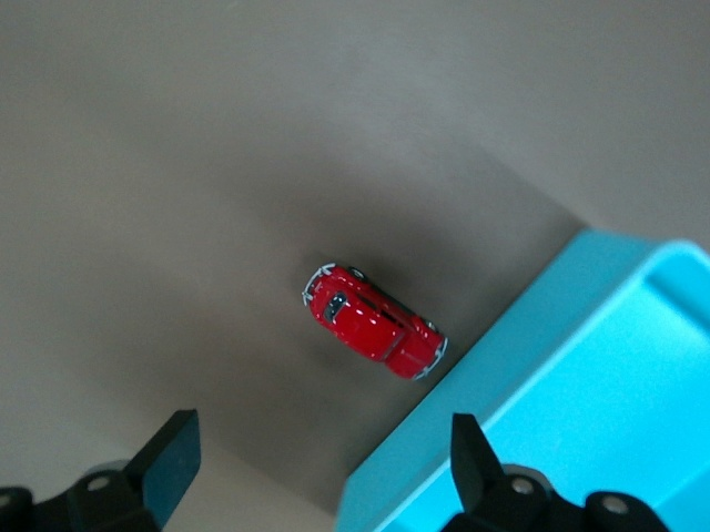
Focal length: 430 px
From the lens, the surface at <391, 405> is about 359 mm away.
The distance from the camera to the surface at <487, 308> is 330 mm.
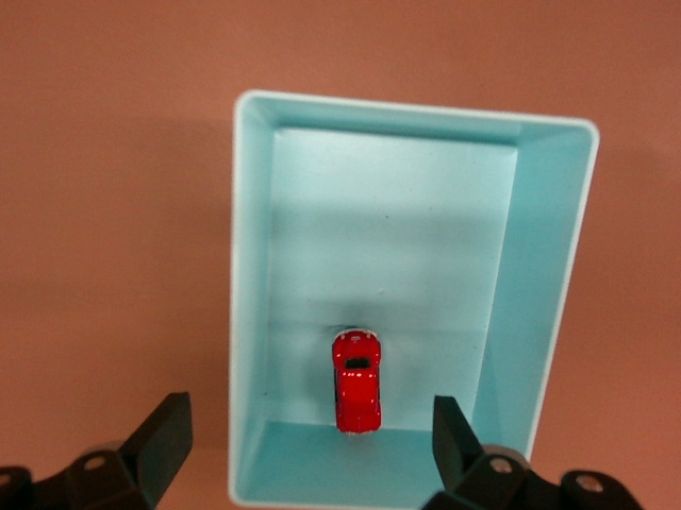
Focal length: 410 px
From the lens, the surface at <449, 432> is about 123 mm away.
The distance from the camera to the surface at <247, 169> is 293 mm.
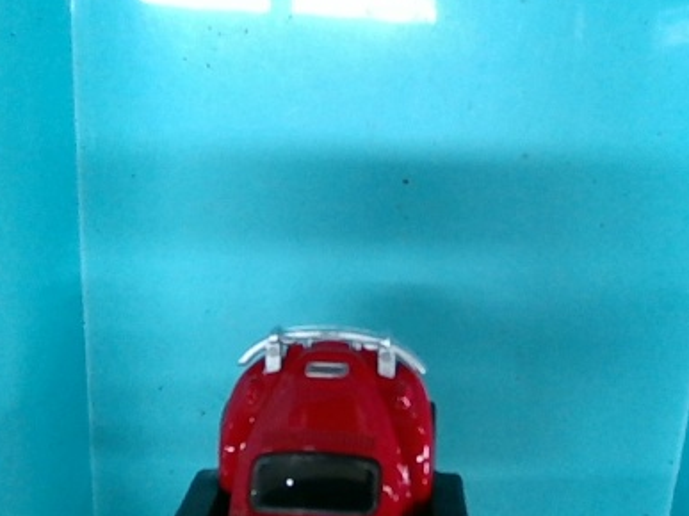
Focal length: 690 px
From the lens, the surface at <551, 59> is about 219 mm away.
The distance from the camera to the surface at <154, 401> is 246 mm.
